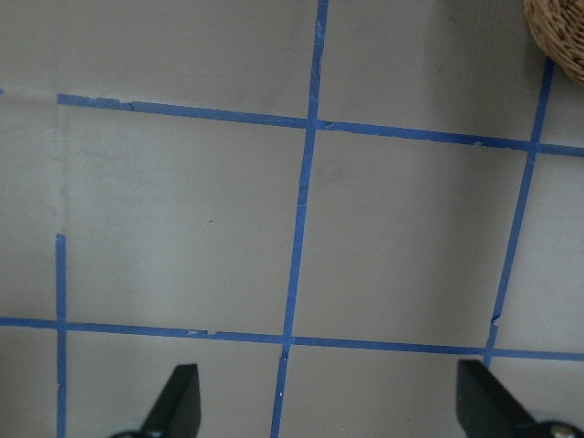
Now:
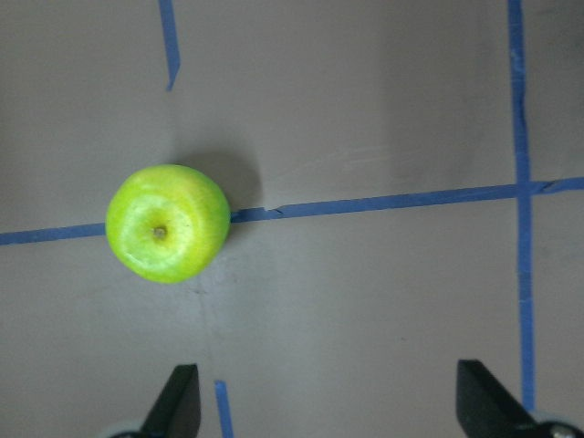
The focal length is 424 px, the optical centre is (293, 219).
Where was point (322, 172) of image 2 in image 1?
[168, 80]
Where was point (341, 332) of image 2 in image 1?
[166, 209]
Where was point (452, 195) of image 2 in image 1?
[261, 118]
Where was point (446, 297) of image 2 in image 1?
[247, 195]
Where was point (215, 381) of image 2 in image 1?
[57, 235]
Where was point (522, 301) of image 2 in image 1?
[300, 206]
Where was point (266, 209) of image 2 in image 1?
[121, 101]
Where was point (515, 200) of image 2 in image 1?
[304, 130]
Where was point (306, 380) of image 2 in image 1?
[133, 243]
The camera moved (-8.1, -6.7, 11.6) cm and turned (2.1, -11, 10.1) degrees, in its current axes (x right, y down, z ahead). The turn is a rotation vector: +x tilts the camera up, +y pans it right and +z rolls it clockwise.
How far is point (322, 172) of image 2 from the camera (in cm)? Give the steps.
In image 1: (168, 80)
Lens distortion: small
With the camera's turn undone = (168, 80) rotated by (-2.1, 11, -10.1) degrees = (233, 118)
Disparity in x = 233 − 322 = -89 px
Pixels from centre = 233 − 293 = -60 px
Depth = (focal length × move right − pixels from centre × move ahead) ÷ disparity = (424 × (-8.1) − (-60) × 11.6) ÷ (-89) = (-3434.4 − (-696)) ÷ (-89) = -2738.4 ÷ (-89) = 30.8 cm
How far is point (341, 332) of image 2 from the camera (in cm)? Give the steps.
In image 1: (166, 209)
Lens distortion: small
With the camera's turn undone = (166, 209) rotated by (-2.1, 11, -10.1) degrees = (252, 239)
Disparity in y = 239 − 332 = -93 px
Pixels from centre = 239 − 219 = 20 px
Depth = (focal length × move down − pixels from centre × move ahead) ÷ disparity = (424 × (-6.7) − 20 × 11.6) ÷ (-93) = (-2840.8 − 232) ÷ (-93) = -3072.8 ÷ (-93) = 33.0 cm
